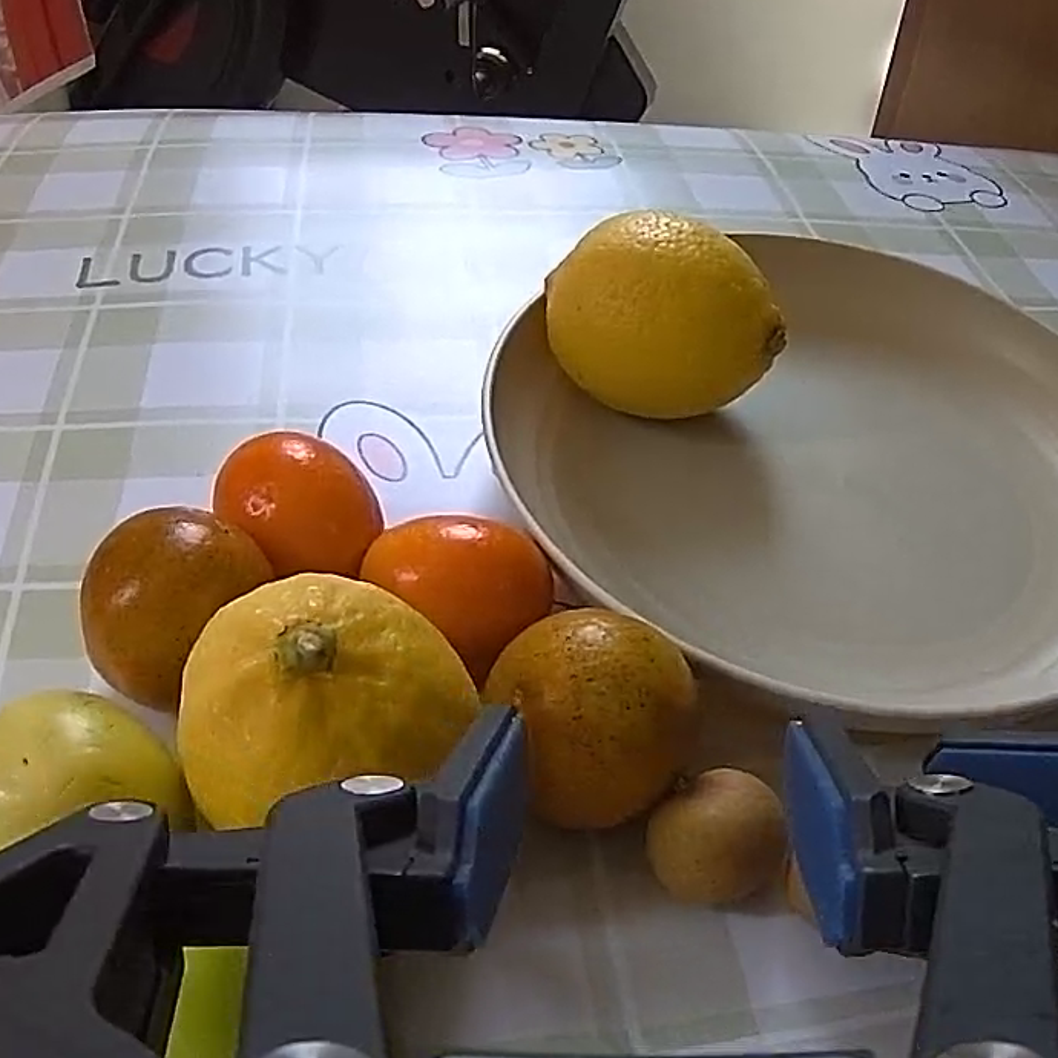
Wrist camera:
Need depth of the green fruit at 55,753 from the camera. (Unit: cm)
16.7 centimetres

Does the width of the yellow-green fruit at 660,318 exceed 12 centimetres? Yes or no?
no

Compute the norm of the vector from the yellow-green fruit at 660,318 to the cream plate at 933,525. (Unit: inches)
3.7 inches

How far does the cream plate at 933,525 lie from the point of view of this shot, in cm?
30.5 centimetres

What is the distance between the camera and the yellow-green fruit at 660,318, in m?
0.288 metres

